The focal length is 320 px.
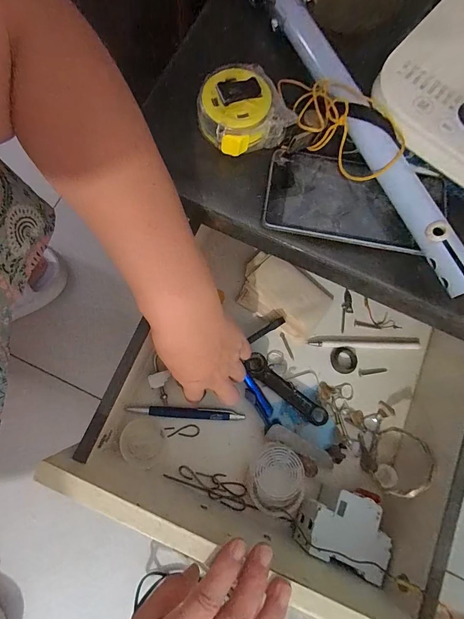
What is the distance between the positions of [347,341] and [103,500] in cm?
31.5

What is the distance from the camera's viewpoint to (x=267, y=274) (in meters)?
0.397

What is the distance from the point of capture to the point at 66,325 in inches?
19.39

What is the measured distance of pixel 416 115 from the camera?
0.897 feet

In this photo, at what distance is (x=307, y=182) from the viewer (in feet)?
0.897

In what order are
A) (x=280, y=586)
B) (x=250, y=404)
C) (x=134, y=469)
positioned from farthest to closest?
(x=250, y=404) → (x=134, y=469) → (x=280, y=586)

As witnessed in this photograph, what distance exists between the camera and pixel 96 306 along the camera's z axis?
511 mm

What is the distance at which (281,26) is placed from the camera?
1.018 ft

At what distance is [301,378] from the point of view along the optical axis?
387mm

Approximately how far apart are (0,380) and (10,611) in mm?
394

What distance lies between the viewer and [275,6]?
0.987 ft

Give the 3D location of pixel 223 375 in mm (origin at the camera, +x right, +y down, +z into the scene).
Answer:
(-11, 64, 297)

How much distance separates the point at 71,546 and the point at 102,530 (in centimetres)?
5.2

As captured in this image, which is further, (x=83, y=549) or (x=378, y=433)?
(x=83, y=549)

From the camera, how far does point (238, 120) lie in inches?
10.26

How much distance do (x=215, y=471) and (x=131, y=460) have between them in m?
0.093

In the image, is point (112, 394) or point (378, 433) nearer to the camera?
point (112, 394)

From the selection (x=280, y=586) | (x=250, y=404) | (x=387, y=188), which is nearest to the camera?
(x=280, y=586)

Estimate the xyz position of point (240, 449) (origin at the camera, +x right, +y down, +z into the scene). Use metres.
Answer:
(0.006, 0.158, 0.352)

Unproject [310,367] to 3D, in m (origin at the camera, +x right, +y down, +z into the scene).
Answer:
(0.089, 0.072, 0.392)

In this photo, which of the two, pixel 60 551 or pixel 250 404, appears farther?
pixel 60 551

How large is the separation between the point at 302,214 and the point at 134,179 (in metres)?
0.134

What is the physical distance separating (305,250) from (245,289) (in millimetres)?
134
